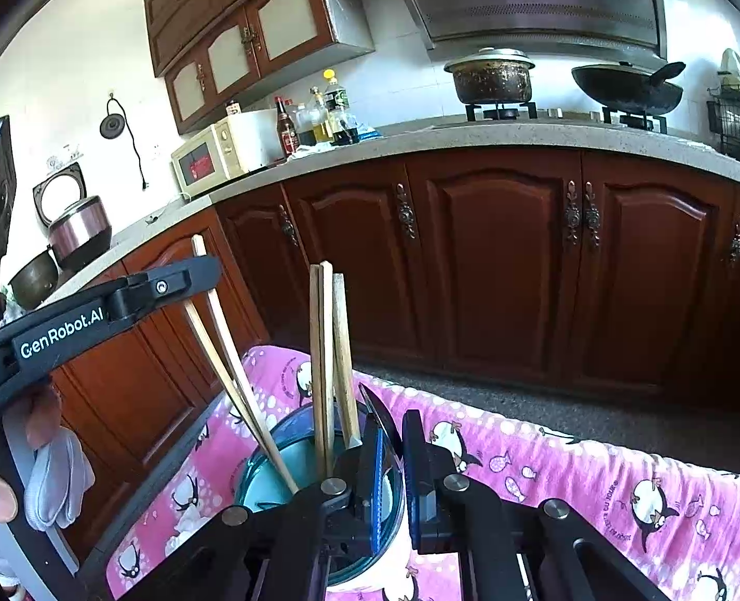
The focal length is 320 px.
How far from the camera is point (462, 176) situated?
667 millimetres

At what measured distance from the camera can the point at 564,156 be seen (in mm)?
524

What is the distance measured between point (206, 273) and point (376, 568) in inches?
7.56

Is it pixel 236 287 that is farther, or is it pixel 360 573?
pixel 236 287

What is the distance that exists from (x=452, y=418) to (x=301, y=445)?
0.449 feet

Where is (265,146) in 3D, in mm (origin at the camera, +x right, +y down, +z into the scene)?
(-472, -710, 1280)

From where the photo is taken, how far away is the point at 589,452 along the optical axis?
195mm

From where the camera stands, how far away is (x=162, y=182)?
1.342 m

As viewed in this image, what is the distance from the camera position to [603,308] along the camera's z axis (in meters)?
0.637

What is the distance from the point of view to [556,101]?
0.838 meters

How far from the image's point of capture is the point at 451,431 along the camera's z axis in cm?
26.2

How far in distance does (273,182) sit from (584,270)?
89.6 centimetres

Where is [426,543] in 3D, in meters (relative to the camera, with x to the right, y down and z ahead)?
(0.013, 0.058, 0.060)

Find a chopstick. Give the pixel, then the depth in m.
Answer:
(216, 315), 0.159 m

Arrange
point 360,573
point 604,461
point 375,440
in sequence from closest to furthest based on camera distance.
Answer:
point 375,440, point 360,573, point 604,461

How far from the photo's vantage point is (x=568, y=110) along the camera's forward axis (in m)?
0.832

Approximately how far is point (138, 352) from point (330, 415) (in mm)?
1043

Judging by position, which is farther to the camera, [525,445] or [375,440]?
[525,445]

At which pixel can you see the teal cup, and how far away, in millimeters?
[263, 471], 199 millimeters
